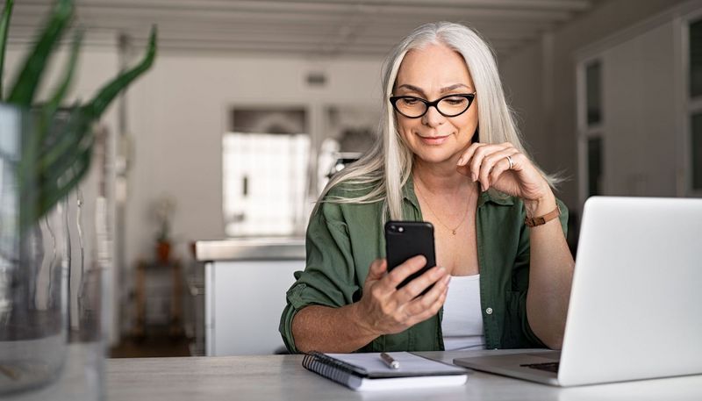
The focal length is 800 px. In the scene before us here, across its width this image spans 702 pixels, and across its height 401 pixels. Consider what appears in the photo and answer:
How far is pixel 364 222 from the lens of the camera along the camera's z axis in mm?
1797

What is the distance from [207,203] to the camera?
30.1ft

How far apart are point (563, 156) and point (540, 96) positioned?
2.78 feet

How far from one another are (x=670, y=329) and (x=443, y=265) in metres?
0.71

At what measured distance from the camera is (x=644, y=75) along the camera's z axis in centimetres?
543

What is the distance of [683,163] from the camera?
16.4ft

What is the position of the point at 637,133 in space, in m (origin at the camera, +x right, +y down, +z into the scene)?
(1.99, -0.46, 5.57)

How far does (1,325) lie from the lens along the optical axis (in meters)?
0.89

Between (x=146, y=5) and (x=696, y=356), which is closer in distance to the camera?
(x=696, y=356)

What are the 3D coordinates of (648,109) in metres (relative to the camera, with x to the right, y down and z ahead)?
(2.02, -0.62, 5.43)

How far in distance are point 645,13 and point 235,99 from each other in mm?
4683

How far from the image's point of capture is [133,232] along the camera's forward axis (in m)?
8.94

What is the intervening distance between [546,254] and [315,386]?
67 cm

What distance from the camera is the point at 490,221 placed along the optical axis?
184 centimetres

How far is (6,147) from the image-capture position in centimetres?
85

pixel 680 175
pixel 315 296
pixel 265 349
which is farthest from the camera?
pixel 680 175

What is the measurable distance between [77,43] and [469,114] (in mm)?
1056

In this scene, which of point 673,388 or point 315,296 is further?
point 315,296

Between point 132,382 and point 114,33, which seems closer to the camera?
point 132,382

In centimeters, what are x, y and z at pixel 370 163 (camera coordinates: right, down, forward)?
(5, -9, 191)

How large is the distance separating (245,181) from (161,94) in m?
1.36

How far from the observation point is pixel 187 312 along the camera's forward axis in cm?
888

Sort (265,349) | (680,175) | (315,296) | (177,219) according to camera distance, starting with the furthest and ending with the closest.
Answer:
(177,219), (680,175), (265,349), (315,296)
